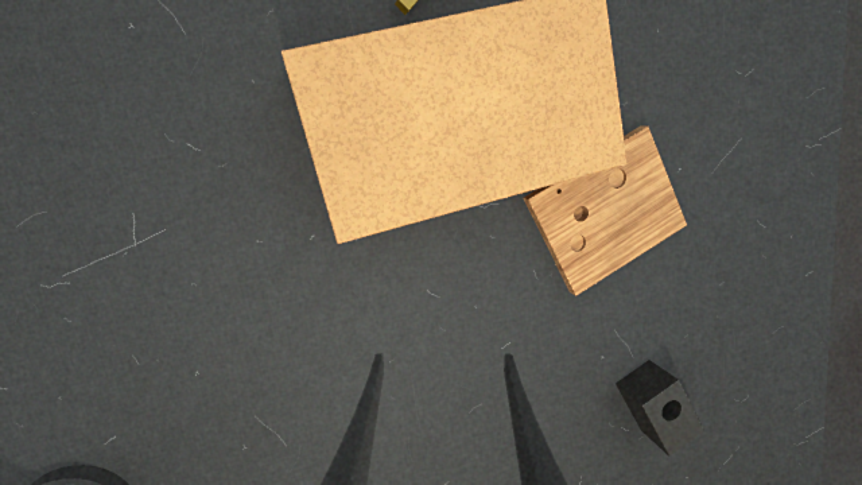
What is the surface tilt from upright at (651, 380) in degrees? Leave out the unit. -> 0
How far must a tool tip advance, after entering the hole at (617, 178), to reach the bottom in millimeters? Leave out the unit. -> 4
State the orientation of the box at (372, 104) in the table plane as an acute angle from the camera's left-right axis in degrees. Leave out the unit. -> 13
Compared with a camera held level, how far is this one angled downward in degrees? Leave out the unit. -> 73
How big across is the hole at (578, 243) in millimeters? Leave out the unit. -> 16
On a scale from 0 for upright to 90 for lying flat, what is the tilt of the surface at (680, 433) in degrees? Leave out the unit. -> 90
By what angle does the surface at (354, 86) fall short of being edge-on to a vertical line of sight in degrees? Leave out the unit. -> 90
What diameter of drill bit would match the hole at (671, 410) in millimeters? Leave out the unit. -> 22
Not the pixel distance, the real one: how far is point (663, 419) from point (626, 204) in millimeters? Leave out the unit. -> 212
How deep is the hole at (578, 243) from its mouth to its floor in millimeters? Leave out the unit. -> 5
